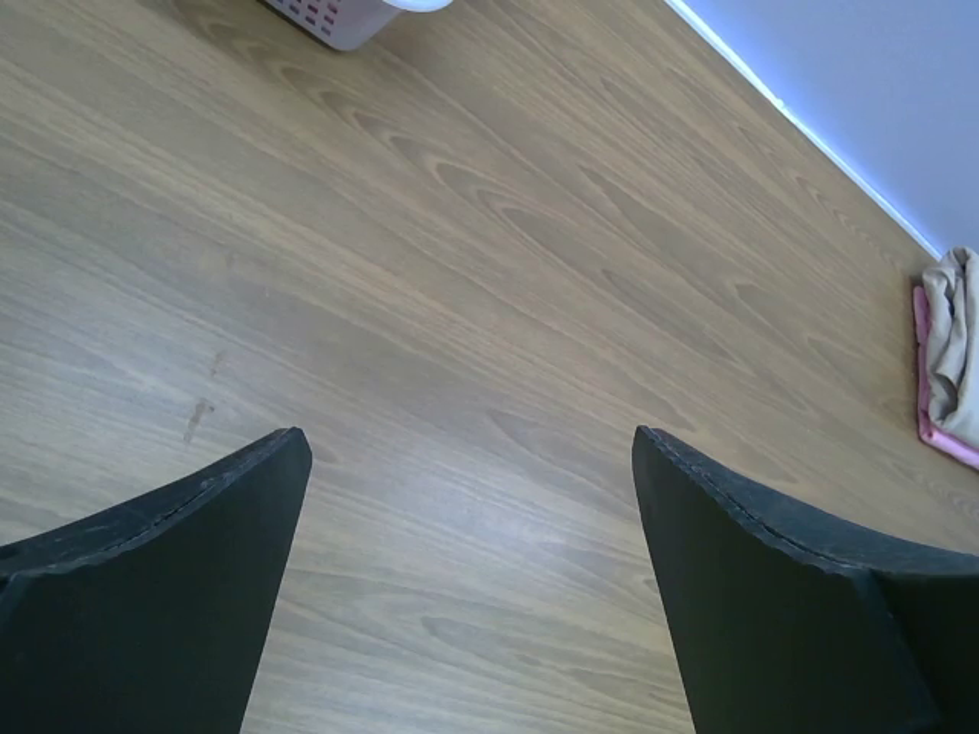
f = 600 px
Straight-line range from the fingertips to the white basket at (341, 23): 32cm.
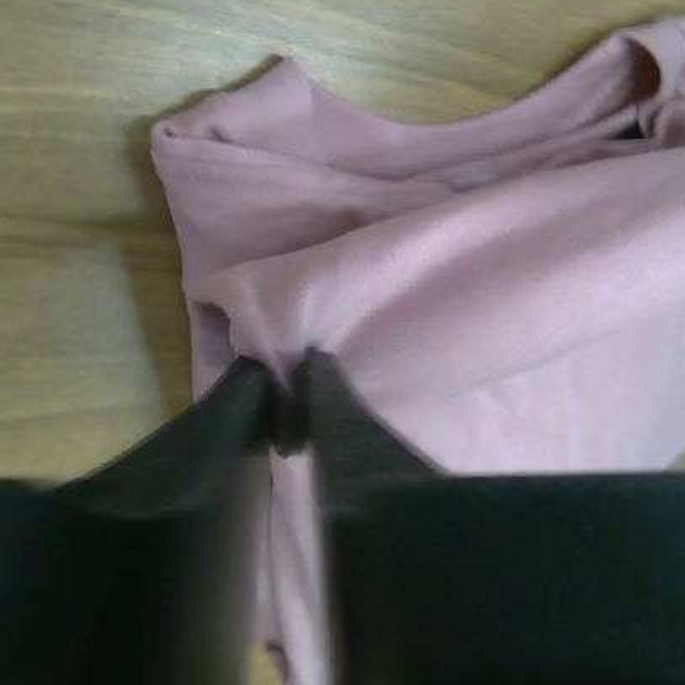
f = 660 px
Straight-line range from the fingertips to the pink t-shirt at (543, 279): 8cm.
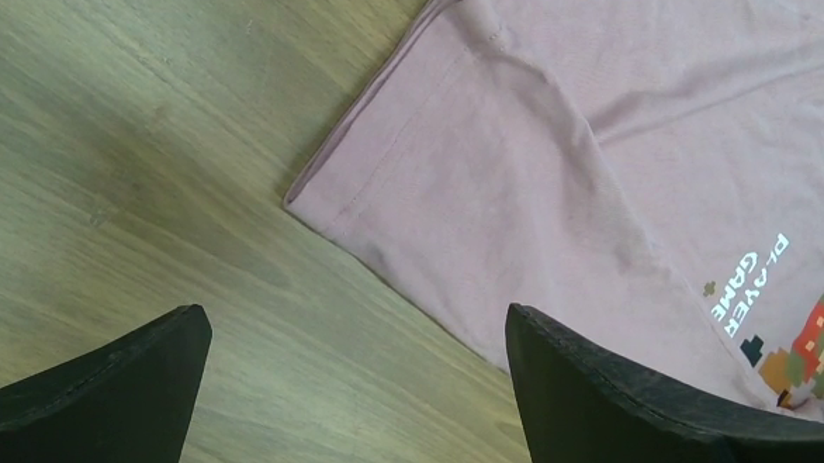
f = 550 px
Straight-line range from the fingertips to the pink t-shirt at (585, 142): 19cm.
